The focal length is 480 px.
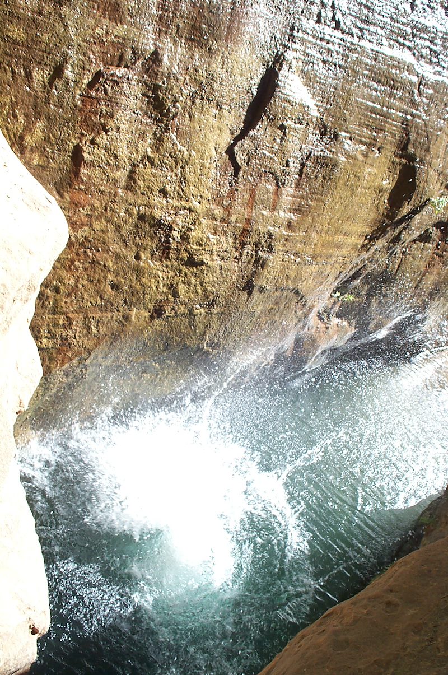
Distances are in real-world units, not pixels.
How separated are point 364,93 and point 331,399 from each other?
282cm

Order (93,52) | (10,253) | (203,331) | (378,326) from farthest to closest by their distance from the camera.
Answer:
(378,326) → (203,331) → (93,52) → (10,253)

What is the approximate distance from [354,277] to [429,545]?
2631 millimetres

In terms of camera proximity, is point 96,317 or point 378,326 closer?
point 96,317

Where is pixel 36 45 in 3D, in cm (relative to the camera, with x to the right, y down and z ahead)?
(-94, -147, 241)

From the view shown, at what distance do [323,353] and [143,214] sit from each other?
8.11ft

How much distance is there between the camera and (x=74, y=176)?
271 cm

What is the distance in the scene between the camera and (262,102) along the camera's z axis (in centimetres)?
300

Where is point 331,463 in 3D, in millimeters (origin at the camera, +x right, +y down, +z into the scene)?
(911, 1070, 4062)

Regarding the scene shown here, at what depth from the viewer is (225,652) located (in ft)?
8.46

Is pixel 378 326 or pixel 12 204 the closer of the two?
pixel 12 204

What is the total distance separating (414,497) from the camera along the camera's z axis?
385cm

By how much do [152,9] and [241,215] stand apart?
1269mm

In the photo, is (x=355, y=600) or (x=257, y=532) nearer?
(x=355, y=600)

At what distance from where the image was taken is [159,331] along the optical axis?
3498 millimetres

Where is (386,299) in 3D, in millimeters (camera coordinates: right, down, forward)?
(1567, -361, 4605)

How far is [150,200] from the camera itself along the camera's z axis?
2.95m

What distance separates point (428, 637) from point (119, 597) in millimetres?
1877

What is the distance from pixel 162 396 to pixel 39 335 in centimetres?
114

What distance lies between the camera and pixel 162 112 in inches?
109

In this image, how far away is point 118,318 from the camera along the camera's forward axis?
3.27m

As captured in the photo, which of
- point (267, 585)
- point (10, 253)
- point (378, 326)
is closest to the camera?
point (10, 253)

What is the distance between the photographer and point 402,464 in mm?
4180
